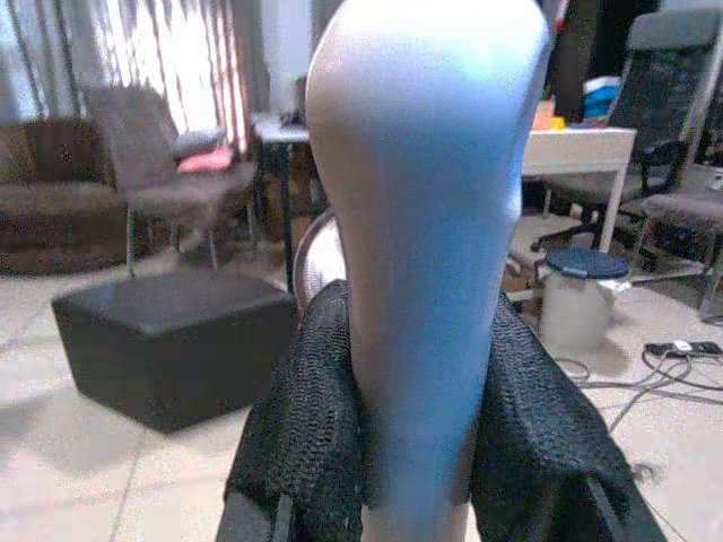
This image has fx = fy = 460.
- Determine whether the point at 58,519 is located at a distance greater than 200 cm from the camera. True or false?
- false
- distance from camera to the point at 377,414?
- 0.065 m
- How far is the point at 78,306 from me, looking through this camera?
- 1.036 m
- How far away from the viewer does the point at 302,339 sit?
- 0.072 m
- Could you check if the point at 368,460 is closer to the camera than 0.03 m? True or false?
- false
